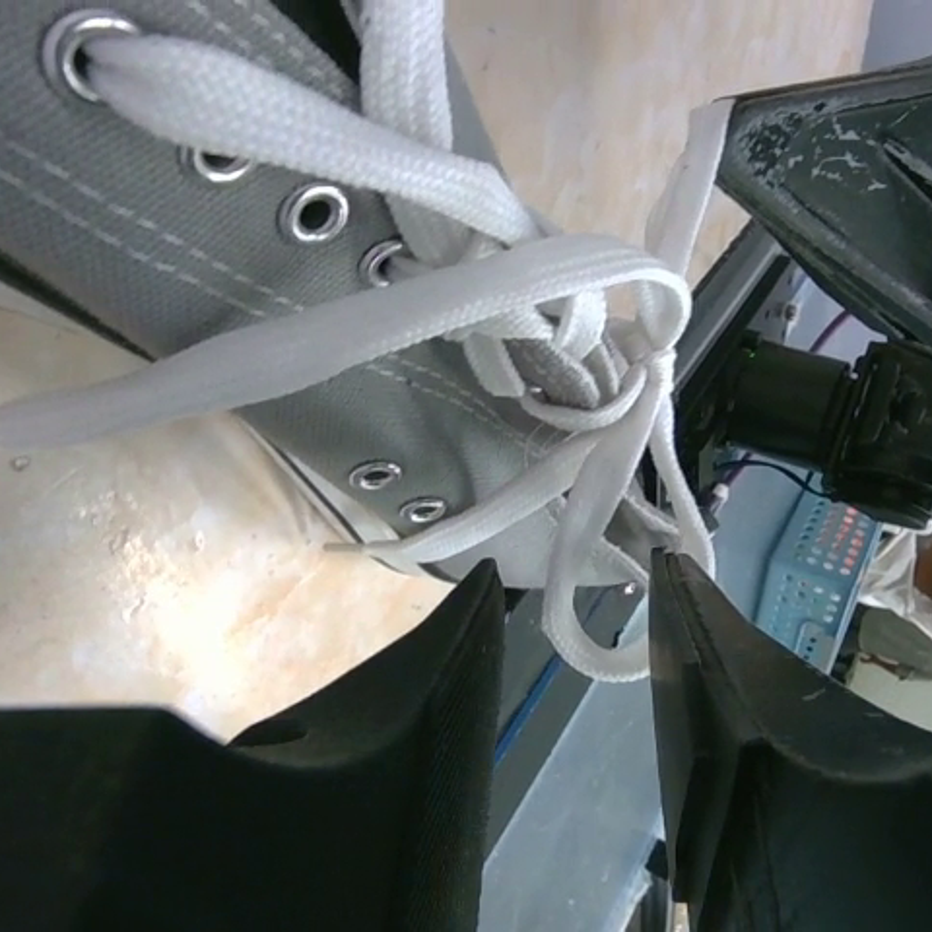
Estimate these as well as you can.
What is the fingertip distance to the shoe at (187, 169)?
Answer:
approximately 89 millimeters
